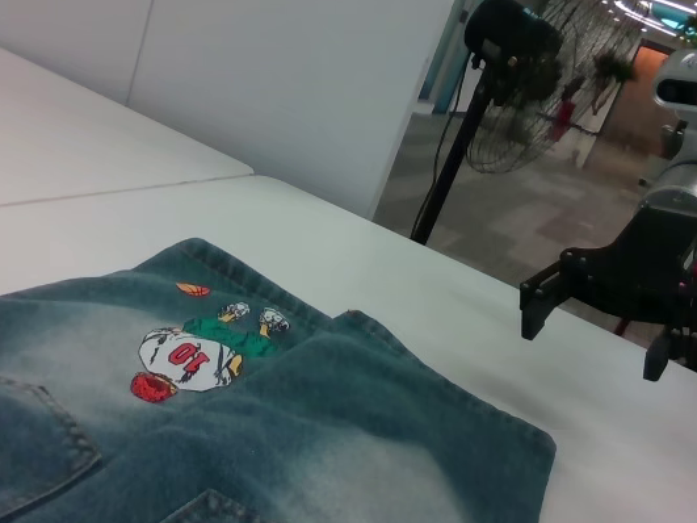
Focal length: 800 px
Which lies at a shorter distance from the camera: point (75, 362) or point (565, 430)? point (75, 362)
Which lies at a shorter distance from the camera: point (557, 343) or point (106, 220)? point (106, 220)
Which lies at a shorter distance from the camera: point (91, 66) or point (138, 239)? point (138, 239)
